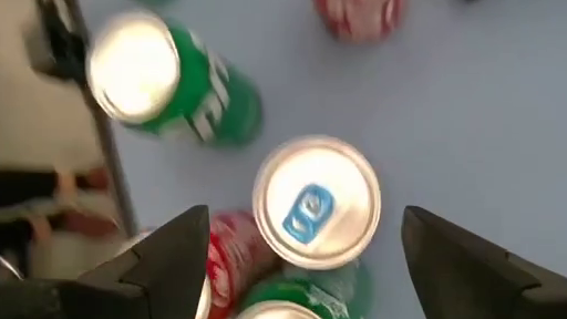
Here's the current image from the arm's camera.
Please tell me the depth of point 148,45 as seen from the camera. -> 18.5 centimeters, roughly.
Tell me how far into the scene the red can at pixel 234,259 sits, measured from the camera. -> Close to 19.2 centimeters.
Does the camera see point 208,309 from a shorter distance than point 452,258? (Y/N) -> N
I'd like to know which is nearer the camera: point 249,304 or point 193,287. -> Looks like point 193,287.
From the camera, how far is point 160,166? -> Somewhere near 31.4 centimeters.
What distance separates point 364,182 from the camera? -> Looks like 14.1 centimeters.
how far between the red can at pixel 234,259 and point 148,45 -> I'd say 12.1 centimeters.
